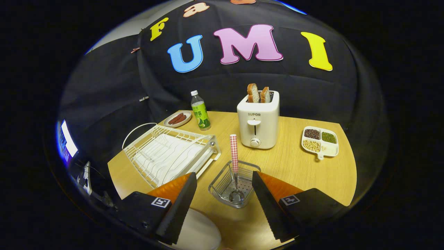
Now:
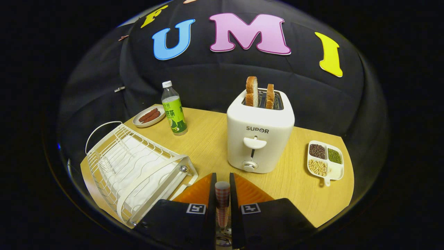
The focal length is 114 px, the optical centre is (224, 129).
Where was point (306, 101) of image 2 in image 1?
[303, 97]
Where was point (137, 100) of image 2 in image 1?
[161, 108]
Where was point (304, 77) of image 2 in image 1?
[297, 76]
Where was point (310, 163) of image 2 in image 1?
[304, 142]
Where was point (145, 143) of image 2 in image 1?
[179, 137]
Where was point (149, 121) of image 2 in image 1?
[178, 123]
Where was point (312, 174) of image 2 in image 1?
[306, 150]
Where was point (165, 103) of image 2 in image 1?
[194, 107]
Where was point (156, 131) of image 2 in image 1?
[186, 128]
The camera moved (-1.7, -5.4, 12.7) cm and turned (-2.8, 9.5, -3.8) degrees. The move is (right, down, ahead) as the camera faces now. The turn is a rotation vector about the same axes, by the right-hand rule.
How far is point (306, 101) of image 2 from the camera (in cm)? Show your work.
Same point in image 1: (303, 97)
Lens distortion: too large to triangulate
Depth ≈ 39.3 cm
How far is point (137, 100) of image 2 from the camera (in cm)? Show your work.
Same point in image 1: (161, 108)
Lens distortion: too large to triangulate
Depth ≈ 72.4 cm
